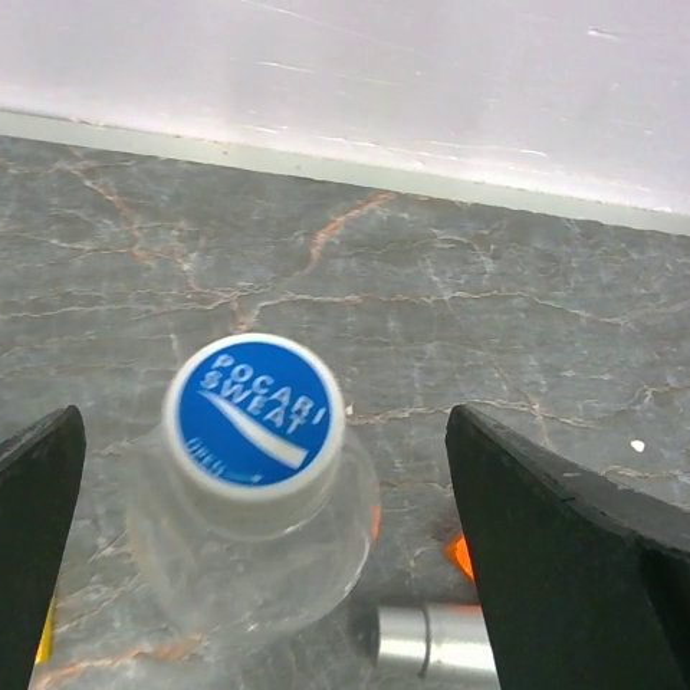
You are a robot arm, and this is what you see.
From the jaws, how far left or right is the silver metal cylinder at pixel 433,638?
Options: right by 6.8 cm | left by 6.8 cm
right by 6.8 cm
